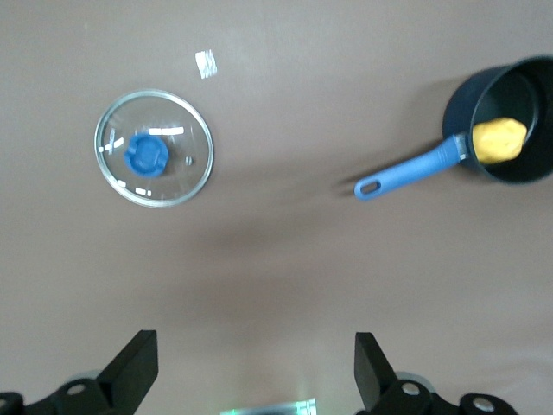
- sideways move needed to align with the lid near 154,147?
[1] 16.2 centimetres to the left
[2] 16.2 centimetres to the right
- [1] 16.2 centimetres to the left
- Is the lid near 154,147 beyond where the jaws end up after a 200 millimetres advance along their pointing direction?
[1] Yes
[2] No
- [1] Yes
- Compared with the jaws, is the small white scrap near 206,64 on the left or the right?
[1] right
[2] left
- [2] left
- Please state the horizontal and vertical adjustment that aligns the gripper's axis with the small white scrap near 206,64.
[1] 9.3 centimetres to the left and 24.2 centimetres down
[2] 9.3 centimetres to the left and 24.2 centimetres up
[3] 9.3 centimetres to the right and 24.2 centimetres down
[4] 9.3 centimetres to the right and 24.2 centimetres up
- [2] 9.3 centimetres to the left and 24.2 centimetres up
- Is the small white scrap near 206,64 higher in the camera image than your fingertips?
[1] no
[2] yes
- [2] yes
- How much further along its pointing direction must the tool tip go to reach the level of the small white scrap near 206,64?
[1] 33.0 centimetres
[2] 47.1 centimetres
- [1] 33.0 centimetres
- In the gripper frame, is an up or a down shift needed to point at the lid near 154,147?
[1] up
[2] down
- [1] up
